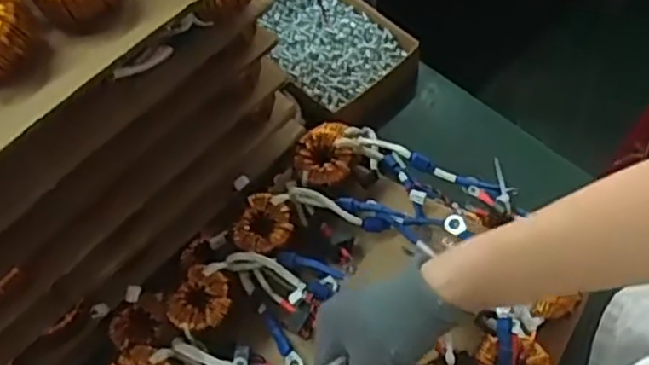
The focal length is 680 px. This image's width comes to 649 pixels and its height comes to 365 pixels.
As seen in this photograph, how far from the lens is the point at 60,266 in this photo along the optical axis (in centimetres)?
56.2

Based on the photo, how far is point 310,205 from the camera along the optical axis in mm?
644

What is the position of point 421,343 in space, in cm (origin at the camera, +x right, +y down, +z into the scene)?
(6.1, 10.1, 43.1)

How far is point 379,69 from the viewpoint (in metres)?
0.76

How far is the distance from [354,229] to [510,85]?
163.1cm

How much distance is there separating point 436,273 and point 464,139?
39.5 cm

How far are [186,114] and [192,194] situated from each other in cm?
9.1

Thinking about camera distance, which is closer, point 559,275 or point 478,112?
point 559,275

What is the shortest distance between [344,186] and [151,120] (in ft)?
0.65

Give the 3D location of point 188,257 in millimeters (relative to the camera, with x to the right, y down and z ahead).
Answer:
(-127, 70, 658)

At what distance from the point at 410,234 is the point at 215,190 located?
196 millimetres

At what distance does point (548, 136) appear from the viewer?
85.00 inches

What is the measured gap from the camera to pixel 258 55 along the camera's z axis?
0.60 metres

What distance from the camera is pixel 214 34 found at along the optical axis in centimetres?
54.3

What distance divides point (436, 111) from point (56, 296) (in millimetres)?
448

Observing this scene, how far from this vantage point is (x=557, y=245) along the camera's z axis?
419mm

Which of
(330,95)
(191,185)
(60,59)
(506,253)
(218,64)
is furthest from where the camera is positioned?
(330,95)

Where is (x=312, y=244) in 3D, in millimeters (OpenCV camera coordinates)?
(-10, 55, 623)

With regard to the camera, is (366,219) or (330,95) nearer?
(366,219)

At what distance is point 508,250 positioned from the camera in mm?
421

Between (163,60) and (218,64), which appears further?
(218,64)

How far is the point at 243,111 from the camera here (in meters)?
0.62

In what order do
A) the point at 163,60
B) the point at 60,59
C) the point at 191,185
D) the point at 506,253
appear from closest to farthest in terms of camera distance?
the point at 506,253 → the point at 60,59 → the point at 163,60 → the point at 191,185
